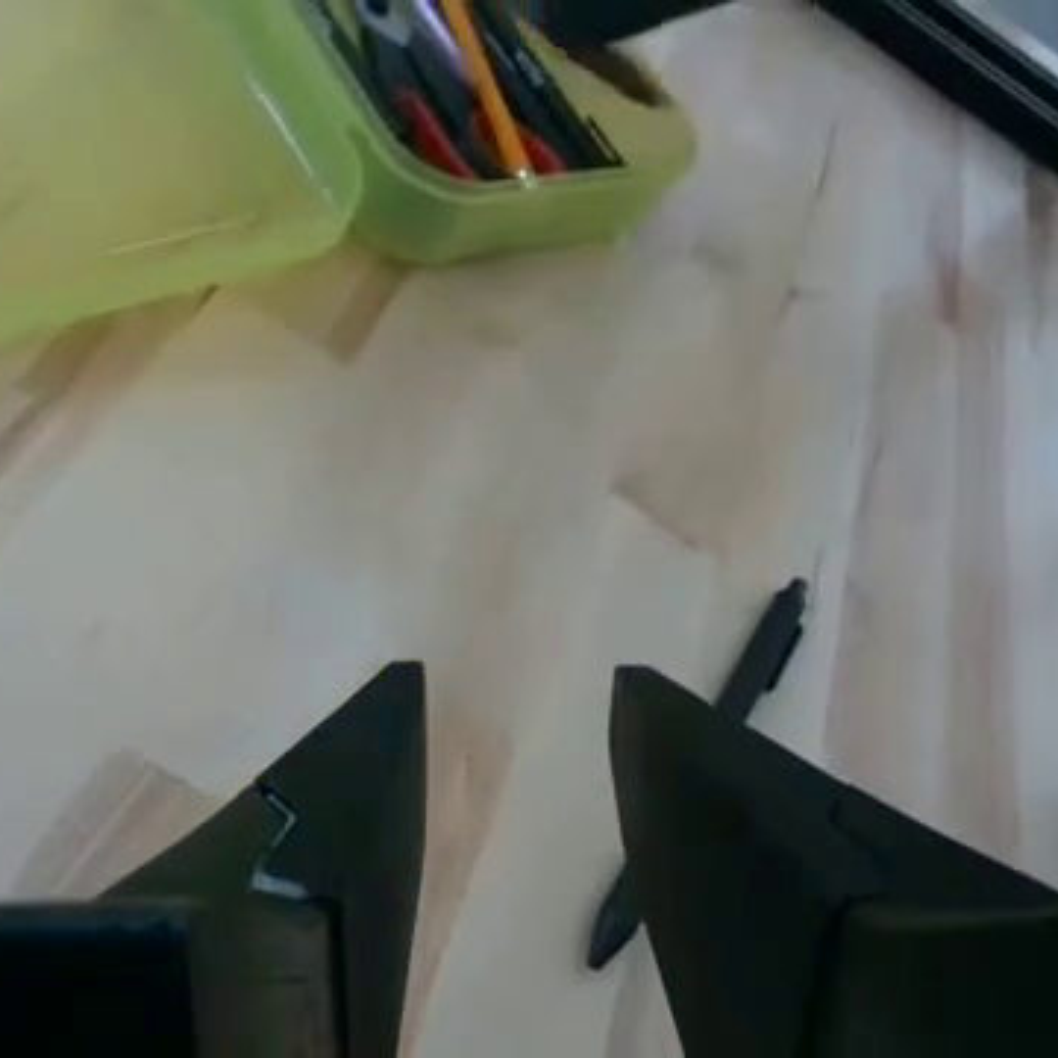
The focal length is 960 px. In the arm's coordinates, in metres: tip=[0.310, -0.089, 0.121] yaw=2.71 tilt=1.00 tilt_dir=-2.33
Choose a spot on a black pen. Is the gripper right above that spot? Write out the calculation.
Black pen: pixel (765, 653)
Spot straight below the gripper: (230, 905)
Gap right in the picture: about 0.148 m
Gap up in the picture: about 0.083 m
Picture right, in the arm's axes = (cos(yaw), sin(yaw)) = (cos(2.71), sin(2.71)) = (-0.908, 0.418)
Picture up, in the arm's axes = (-sin(yaw), cos(yaw)) = (-0.418, -0.908)
Move = gap right * picture right + gap up * picture up = 0.148 * (-0.908, 0.418) + 0.083 * (-0.418, -0.908) = (-0.169, -0.014) m
Target = tip + move = (0.310, -0.089) + (-0.169, -0.014) = (0.141, -0.103) m
Distance to move = sqrt((-0.169)^2 + (-0.014)^2) = 0.170 m
Lined up (within 0.02 m)? 0.170 >= 0.02, so no
